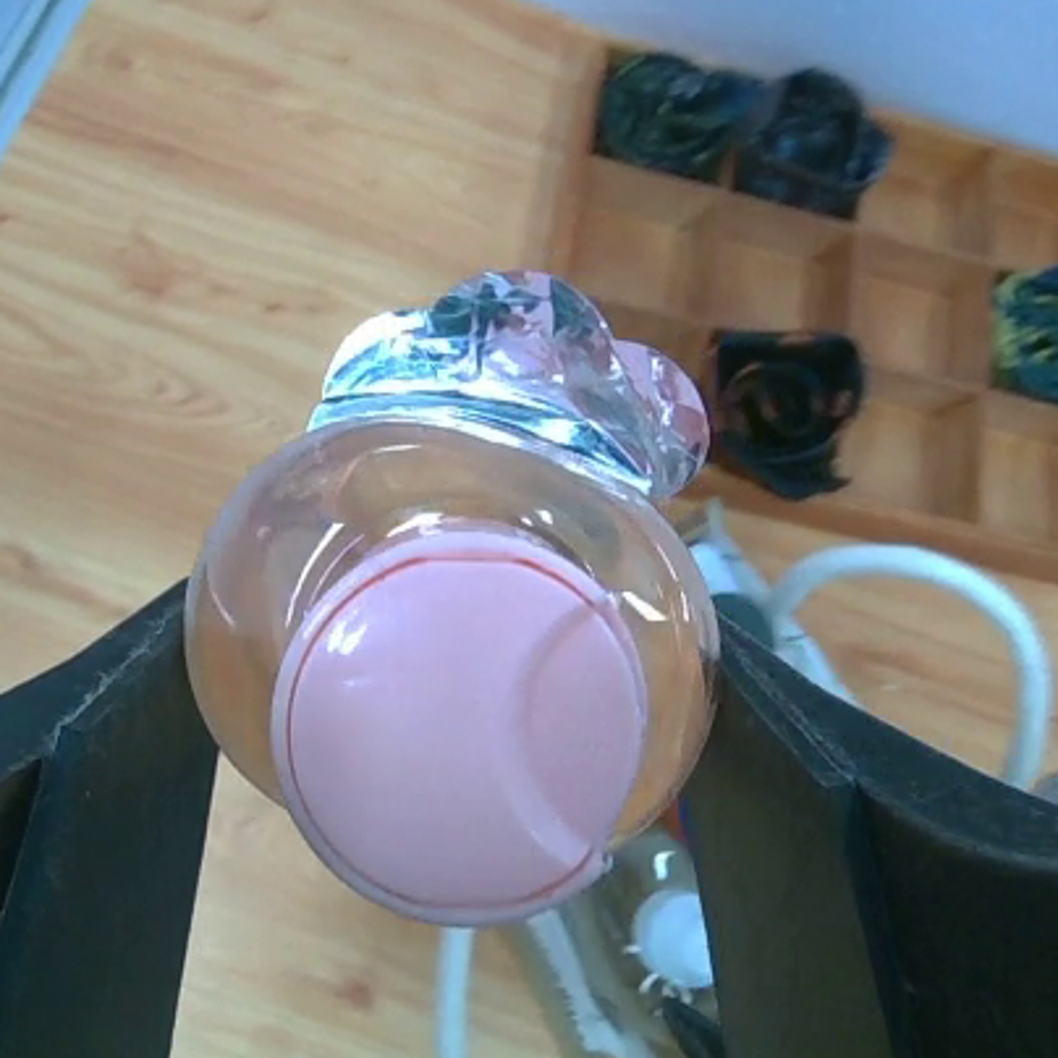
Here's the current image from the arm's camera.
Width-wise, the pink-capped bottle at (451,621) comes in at 5.9 cm.
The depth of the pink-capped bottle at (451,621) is 9.2 cm.
